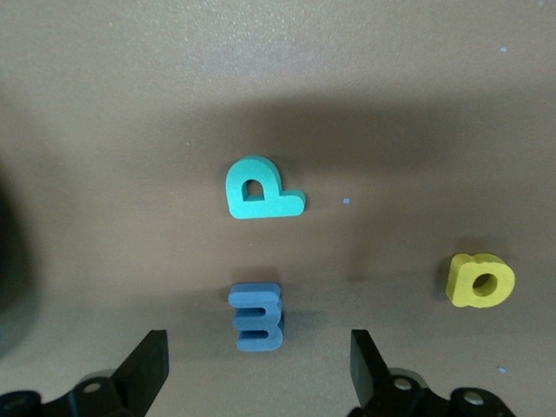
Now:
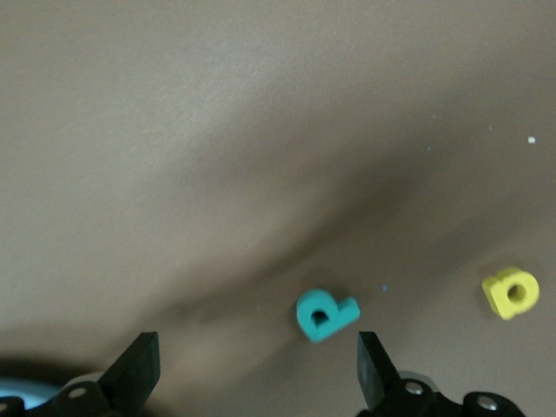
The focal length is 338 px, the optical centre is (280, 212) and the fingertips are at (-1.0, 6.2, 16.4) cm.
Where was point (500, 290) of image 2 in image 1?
[471, 273]
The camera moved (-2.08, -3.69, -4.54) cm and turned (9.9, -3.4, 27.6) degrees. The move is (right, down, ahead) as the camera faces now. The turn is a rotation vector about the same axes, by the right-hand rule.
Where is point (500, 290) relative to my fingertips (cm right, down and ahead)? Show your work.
In image 1: (471, 273)
Lens distortion: small
Corrected for the turn = (471, 273) rotated by (-9.9, 3.4, -27.6) degrees = (524, 228)
Parallax in y = 228 − 290 = -62 px
Pixels from centre = 228 − 212 = 16 px
Depth = (focal length × move down − pixels from centre × move ahead) / parallax = (338 × (-3.69) − 16 × (-4.54)) / (-62) = (-1247.22 − (-72.64)) / (-62) = -1174.58 / (-62) = 18.9 cm
Right of the camera ≈ 12.4 cm
Down from the camera ≈ 4.5 cm
Offset = (right, down, depth) − fingertips = (12.4, 4.5, 18.9) − (-1.0, 6.2, 16.4) = (13.4, -1.7, 2.5) cm
Between the fingers? no
